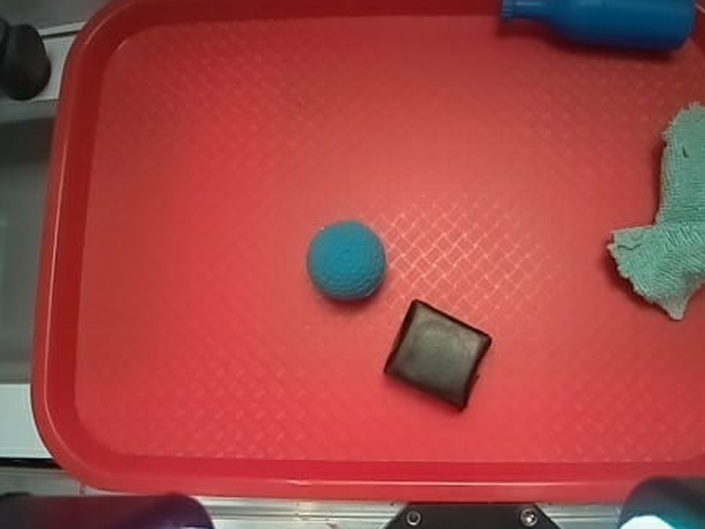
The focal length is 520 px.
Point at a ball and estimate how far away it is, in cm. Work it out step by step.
Pixel: (346, 258)
Endpoints: (346, 221), (346, 299)
Span in the image = 299 - 221 = 78 px
Real span: about 4.1 cm
Distance from the camera = focal length * real span / span in the image = 520 * 4.1 / 78 = 27.3 cm
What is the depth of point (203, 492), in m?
0.279
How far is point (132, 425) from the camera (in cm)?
29.4
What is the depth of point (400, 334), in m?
0.274
